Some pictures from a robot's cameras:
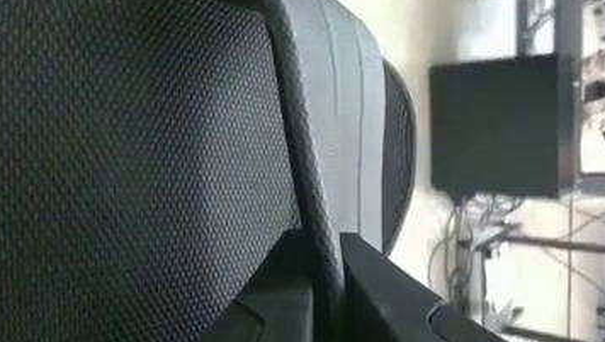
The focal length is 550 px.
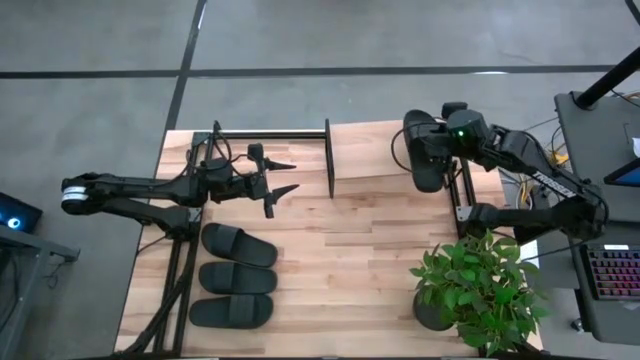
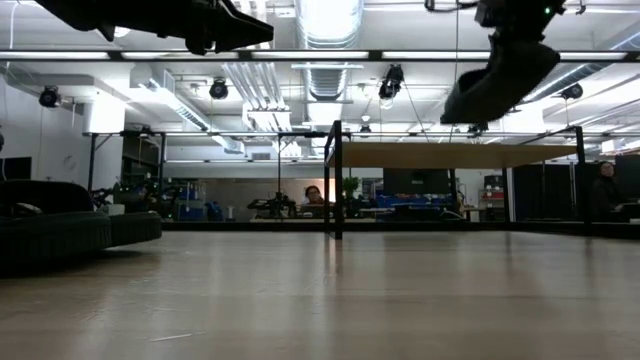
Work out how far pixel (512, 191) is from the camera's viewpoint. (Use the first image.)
I'd estimate 2.39 m.

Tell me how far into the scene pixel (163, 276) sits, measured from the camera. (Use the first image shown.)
That's 0.12 m.

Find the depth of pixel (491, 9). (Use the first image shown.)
Roughly 3.18 m from the viewpoint.

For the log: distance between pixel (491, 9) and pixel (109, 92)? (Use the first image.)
~3.38 m

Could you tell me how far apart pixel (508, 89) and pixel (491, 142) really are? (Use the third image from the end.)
The distance is about 0.23 m.

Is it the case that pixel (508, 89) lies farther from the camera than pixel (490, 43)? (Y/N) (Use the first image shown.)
N

